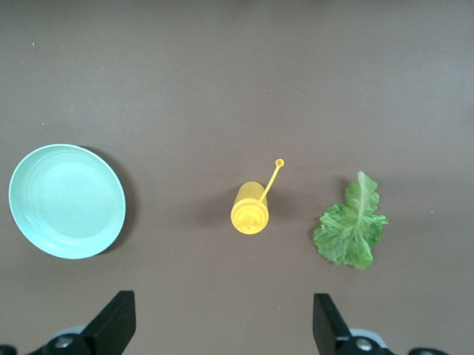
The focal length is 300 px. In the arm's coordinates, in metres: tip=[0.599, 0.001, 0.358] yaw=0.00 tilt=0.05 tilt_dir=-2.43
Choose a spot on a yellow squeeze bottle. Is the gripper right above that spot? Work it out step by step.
Yellow squeeze bottle: pixel (249, 213)
Going straight down, the gripper lands at: (242, 212)
Error right in the image: about 0.007 m
Error up in the image: about 0.000 m
Image right, in the arm's axes = (cos(yaw), sin(yaw)) = (cos(0.00), sin(0.00)) = (1.000, 0.000)
Image up, in the arm's axes = (-sin(yaw), cos(yaw)) = (0.000, 1.000)
Move = error right * image right + error up * image up = 0.007 * (1.000, 0.000) + 0.000 * (0.000, 1.000) = (0.007, 0.000) m
Goal = tip + move = (0.599, 0.001) + (0.007, 0.000) = (0.606, 0.001) m
Distance to move = sqrt(0.007^2 + 0.000^2) = 0.007 m
Lined up (within 0.02 m)? 0.007 < 0.02, so yes
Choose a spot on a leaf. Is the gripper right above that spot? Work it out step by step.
Leaf: pixel (347, 235)
Going straight down, the gripper lands at: (242, 212)
Error right in the image: about 0.168 m
Error up in the image: about -0.071 m
Image right, in the arm's axes = (cos(yaw), sin(yaw)) = (cos(0.00), sin(0.00)) = (1.000, 0.000)
Image up, in the arm's axes = (-sin(yaw), cos(yaw)) = (0.000, 1.000)
Move = error right * image right + error up * image up = 0.168 * (1.000, 0.000) + (-0.071) * (0.000, 1.000) = (0.168, -0.071) m
Goal = tip + move = (0.599, 0.001) + (0.168, -0.071) = (0.767, -0.070) m
Distance to move = sqrt(0.168^2 + (-0.071)^2) = 0.182 m
Lined up (within 0.02 m)? 0.182 >= 0.02, so no
